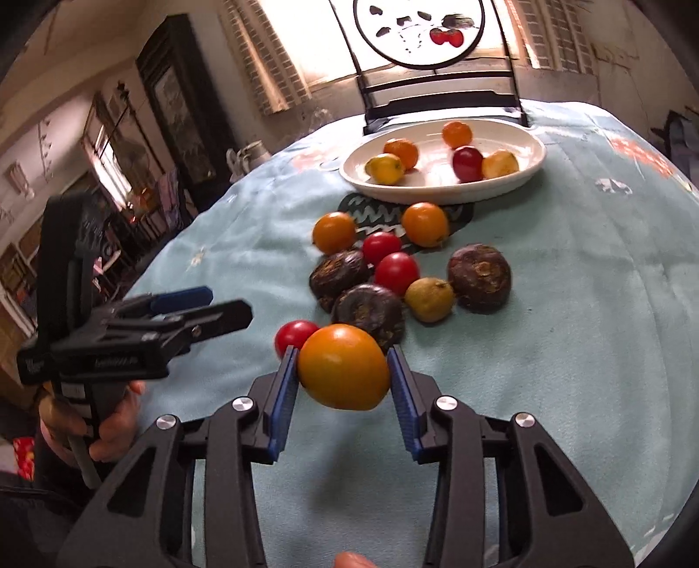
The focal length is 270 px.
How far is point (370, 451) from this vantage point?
11.1cm

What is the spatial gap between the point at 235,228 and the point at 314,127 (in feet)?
3.38

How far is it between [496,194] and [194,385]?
298 millimetres

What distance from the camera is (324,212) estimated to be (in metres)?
0.30

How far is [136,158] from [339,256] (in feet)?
8.19

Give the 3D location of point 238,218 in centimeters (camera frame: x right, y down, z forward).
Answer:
(-17.6, -10.4, 39.2)

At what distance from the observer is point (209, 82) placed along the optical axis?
1.16 meters

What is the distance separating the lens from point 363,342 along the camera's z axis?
0.11m

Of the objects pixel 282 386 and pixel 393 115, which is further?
pixel 393 115

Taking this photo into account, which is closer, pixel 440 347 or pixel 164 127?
pixel 440 347

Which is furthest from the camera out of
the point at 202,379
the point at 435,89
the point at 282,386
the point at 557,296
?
the point at 435,89

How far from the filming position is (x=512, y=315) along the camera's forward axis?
138 mm

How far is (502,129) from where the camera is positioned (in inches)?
11.36

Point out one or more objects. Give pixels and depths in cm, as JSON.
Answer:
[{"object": "orange", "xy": [343, 365], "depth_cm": 10.1}]

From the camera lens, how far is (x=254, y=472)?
11.3cm

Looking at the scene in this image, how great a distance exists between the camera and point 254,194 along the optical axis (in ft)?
1.43

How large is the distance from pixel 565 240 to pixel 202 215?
0.55 m

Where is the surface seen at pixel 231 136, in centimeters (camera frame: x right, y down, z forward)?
(-74.6, -94.1, 140.5)
